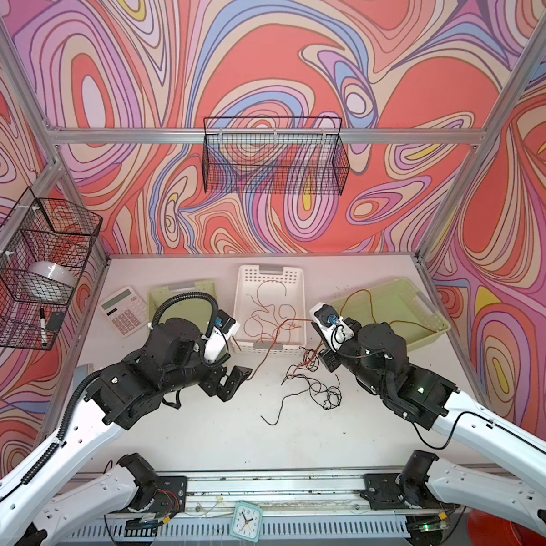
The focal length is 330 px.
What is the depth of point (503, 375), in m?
0.88
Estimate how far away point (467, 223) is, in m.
1.06
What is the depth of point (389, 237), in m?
1.25
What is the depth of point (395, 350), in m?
0.51
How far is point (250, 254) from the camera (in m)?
1.28
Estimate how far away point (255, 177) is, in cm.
105.4
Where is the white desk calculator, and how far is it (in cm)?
(125, 308), 105.1 cm
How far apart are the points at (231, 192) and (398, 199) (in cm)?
56.8
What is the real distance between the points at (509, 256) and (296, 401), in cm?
66.9
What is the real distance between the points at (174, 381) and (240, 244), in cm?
79.0
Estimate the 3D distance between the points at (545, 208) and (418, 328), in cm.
43.9
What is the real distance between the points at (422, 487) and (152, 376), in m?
0.55
